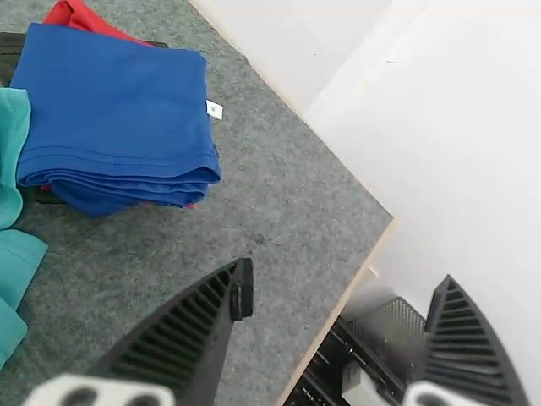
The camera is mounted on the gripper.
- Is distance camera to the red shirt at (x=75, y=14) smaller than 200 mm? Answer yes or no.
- no
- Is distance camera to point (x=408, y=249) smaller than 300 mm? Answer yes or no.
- no
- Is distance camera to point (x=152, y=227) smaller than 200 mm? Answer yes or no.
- no
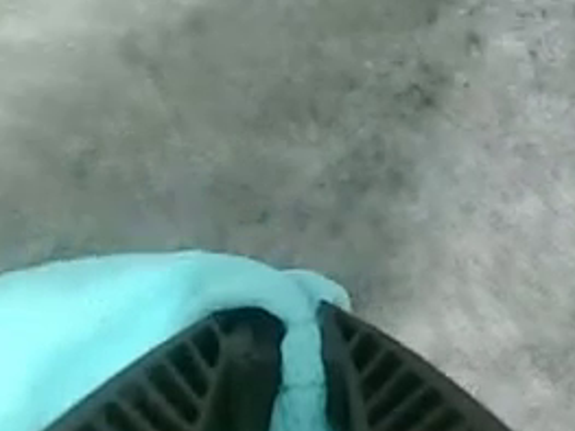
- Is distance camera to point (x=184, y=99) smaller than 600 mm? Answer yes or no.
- yes
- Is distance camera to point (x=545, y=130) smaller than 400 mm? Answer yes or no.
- yes
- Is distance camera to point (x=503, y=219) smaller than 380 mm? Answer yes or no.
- yes
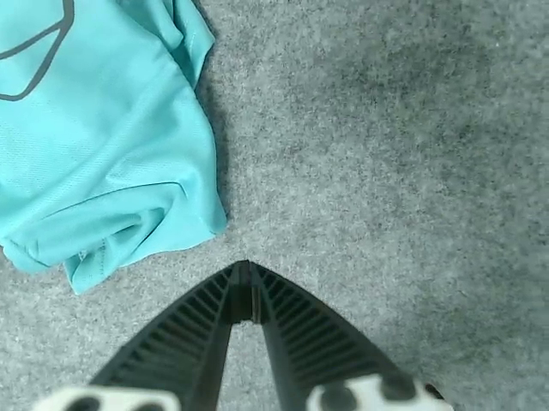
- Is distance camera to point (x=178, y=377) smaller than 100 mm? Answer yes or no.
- yes
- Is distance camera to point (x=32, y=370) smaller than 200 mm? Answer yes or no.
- no
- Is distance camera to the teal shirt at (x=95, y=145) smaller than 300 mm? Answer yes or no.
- yes
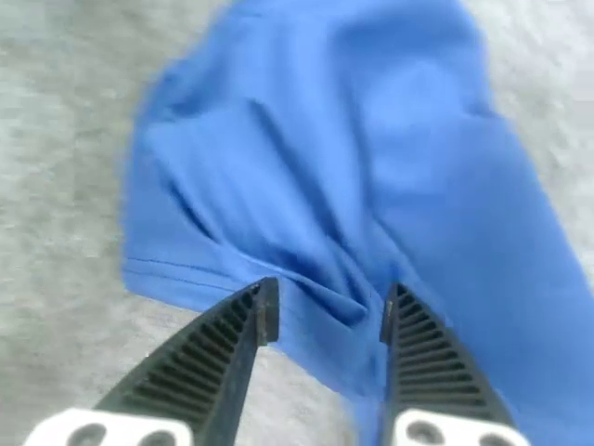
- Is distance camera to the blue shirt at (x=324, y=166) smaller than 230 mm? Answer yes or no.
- yes
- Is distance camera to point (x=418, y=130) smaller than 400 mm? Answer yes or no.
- yes
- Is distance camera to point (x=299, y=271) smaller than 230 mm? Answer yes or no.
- yes
